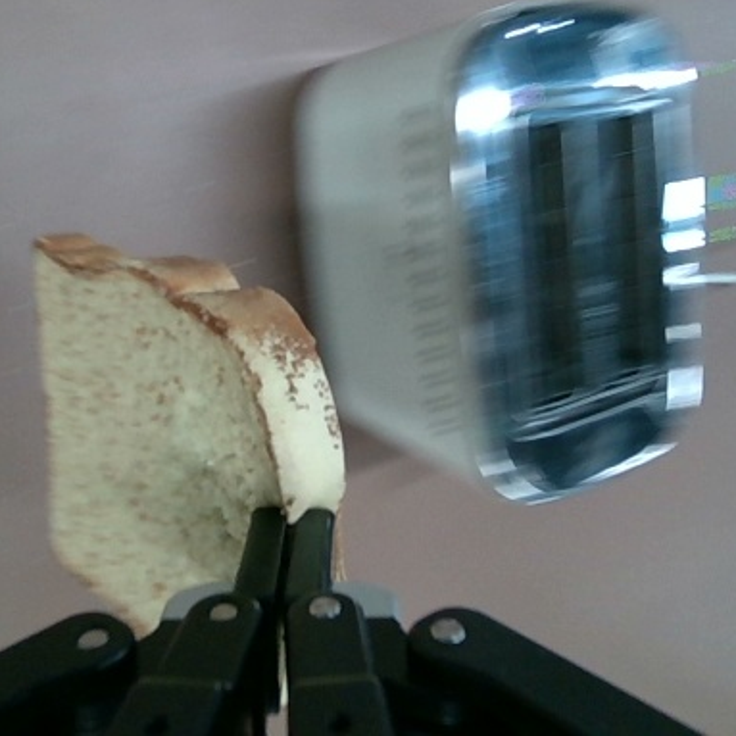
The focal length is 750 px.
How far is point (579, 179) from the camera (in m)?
0.370
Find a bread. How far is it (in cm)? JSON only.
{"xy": [189, 398], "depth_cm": 17.0}
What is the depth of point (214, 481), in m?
0.168
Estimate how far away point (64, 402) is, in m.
0.212
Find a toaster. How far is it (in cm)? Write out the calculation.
Location: (500, 189)
Edge pixels: (490, 12), (522, 499)
Apparent span = sqrt((522 - 490)^2 + (499 - 12)^2) = 488 px
Real span ≈ 23.1 cm
Distance from the camera = focal length * real span / apparent span = 750 * 23.1 / 488 = 35.5 cm
